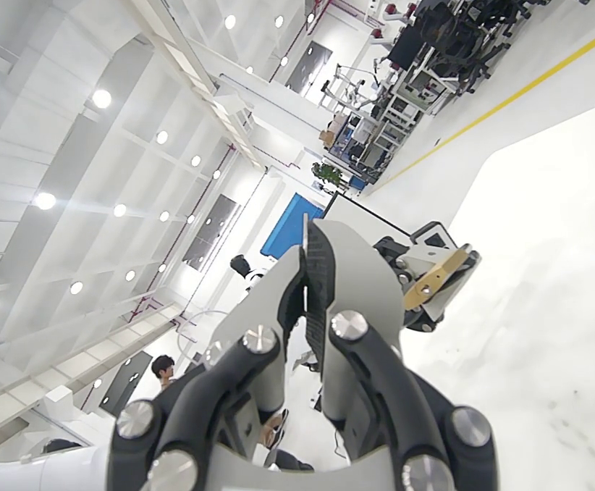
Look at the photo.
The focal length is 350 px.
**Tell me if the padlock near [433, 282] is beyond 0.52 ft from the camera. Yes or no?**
Yes.

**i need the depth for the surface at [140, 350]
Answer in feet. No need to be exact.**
~19 ft.

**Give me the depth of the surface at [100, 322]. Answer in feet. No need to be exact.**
~18 ft.

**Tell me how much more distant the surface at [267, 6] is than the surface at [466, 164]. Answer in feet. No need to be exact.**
~7 ft.

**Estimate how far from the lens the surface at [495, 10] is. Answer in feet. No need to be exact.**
~12 ft.

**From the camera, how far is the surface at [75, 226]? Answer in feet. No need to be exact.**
~13 ft.

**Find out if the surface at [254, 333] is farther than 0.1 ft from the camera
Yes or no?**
Yes.

